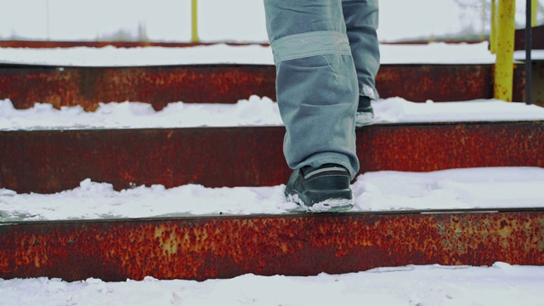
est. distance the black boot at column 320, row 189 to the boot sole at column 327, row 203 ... 0.04 metres.
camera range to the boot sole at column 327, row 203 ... 1.82 metres.
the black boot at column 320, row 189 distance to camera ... 1.81 metres.
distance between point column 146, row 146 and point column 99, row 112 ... 0.33 metres.
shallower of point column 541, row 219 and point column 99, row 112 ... Point column 541, row 219.
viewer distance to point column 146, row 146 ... 2.09 metres.
